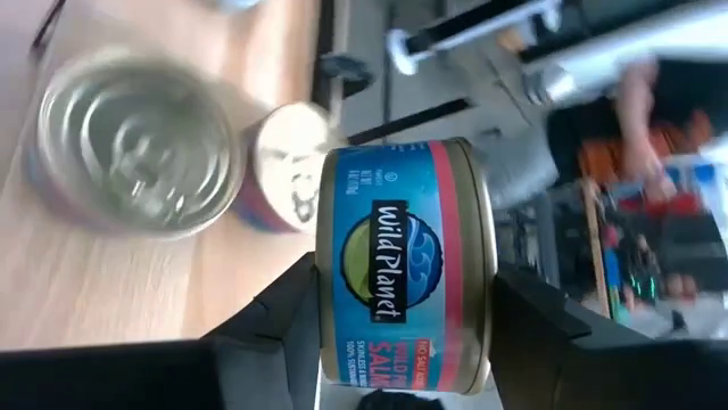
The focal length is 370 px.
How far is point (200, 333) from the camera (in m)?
0.220
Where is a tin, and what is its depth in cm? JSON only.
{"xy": [405, 234], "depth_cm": 8.8}
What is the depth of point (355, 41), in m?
1.945
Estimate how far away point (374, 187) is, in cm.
9.3
